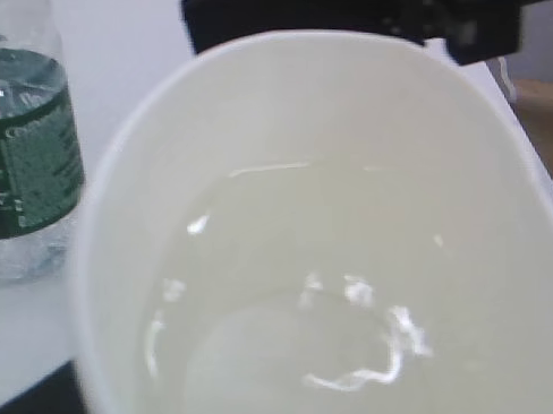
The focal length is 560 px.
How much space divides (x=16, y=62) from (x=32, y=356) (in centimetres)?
10.4

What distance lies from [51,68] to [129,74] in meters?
0.189

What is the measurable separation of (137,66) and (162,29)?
0.205 feet

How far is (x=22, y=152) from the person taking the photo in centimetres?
18.9

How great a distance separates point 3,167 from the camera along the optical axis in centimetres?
18.8

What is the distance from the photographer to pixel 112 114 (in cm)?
33.1

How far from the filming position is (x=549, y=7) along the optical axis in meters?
1.674

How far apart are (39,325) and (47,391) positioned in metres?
0.152

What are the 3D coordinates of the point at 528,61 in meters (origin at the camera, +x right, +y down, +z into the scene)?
(0.840, -0.485, 1.814)

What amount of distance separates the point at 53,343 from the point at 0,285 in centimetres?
3.6

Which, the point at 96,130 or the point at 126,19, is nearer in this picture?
the point at 96,130

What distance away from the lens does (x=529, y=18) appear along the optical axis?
171.0cm

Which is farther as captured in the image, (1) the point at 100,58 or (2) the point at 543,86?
(2) the point at 543,86

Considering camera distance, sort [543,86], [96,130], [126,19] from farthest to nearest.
[543,86], [126,19], [96,130]

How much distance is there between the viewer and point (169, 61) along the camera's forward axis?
0.389 meters

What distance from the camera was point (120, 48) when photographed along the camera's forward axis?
39.6 cm

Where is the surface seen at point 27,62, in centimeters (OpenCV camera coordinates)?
(-7.9, -4.6, 17.8)

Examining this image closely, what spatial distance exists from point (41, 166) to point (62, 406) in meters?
0.139

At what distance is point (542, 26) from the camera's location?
1.726 metres

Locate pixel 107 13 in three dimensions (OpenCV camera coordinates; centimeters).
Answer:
(-13.3, -15.3, 43.7)

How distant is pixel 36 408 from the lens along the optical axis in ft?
0.243

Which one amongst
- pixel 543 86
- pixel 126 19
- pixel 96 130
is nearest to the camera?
pixel 96 130

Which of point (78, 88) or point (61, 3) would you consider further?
point (61, 3)
